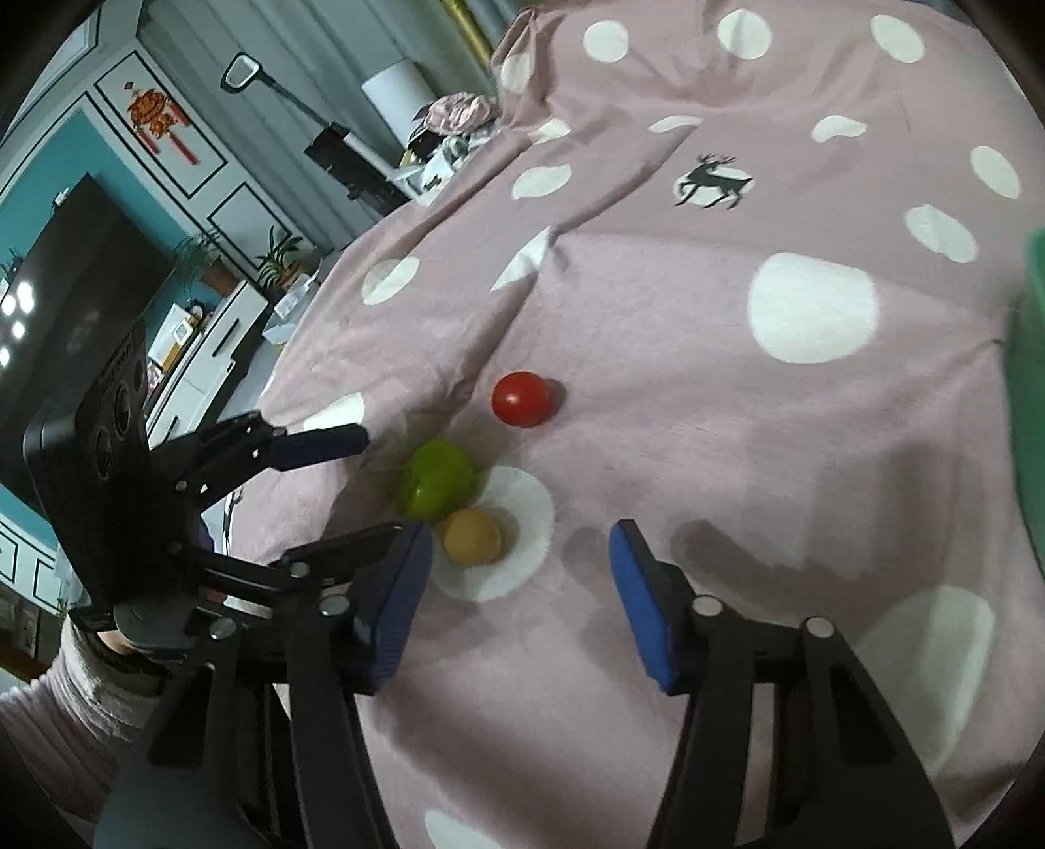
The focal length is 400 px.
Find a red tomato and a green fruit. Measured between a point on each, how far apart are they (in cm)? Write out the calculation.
Red tomato: pixel (521, 399), depth ≈ 19.5 cm
Green fruit: pixel (436, 479), depth ≈ 18.3 cm
Offset across the image ≈ 5.5 cm
Depth offset = 19.5 − 18.3 = 1.2 cm
Total distance = √(offset across the image² + depth offset²) = √(5.5² + 1.2²) = 5.6 cm
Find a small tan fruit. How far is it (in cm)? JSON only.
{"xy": [472, 537], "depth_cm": 16.6}
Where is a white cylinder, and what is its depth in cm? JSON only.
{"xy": [399, 98], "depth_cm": 78.0}
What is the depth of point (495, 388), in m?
0.21
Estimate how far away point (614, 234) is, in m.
0.22
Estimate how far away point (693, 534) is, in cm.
14.3
